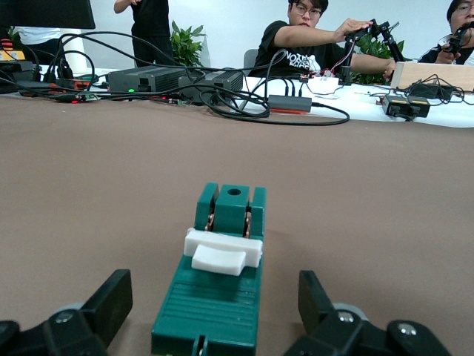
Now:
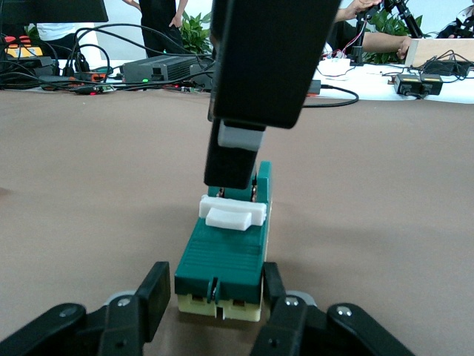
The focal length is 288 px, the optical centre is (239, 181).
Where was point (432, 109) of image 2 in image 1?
[422, 131]
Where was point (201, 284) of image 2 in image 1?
[184, 344]
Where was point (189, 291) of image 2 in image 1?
[169, 352]
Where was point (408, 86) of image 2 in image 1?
[397, 107]
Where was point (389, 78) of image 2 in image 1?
[377, 99]
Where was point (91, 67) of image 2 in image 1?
[75, 75]
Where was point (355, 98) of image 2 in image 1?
[346, 117]
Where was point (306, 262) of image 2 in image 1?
hidden
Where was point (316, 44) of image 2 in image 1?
moved
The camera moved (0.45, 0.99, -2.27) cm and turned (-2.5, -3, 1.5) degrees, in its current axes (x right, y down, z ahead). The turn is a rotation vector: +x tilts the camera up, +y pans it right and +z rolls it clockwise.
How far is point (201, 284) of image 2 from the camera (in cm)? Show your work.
Same point in image 1: (184, 344)
Lens distortion: small
Without the rotation = (184, 344) rotated by (2.5, 3, -1.5) degrees = (205, 328)
Disparity in y = 328 − 284 = 44 px
Pixels from centre = 328 − 181 = 147 px
Depth = (focal length × move down − pixels from centre × move ahead) ÷ disparity = (288 × 0.99 − 147 × (-2.27)) ÷ 44 = (285.12 − (-333.69)) ÷ 44 = 618.81 ÷ 44 = 14.1 cm
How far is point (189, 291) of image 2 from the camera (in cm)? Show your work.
Same point in image 1: (169, 352)
Lens distortion: small
Without the rotation = (169, 352) rotated by (2.5, 3, -1.5) degrees = (190, 335)
Disparity in y = 335 − 291 = 44 px
Pixels from centre = 335 − 181 = 154 px
Depth = (focal length × move down − pixels from centre × move ahead) ÷ disparity = (288 × 0.99 − 154 × (-2.27)) ÷ 44 = (285.12 − (-349.58)) ÷ 44 = 634.7 ÷ 44 = 14.4 cm
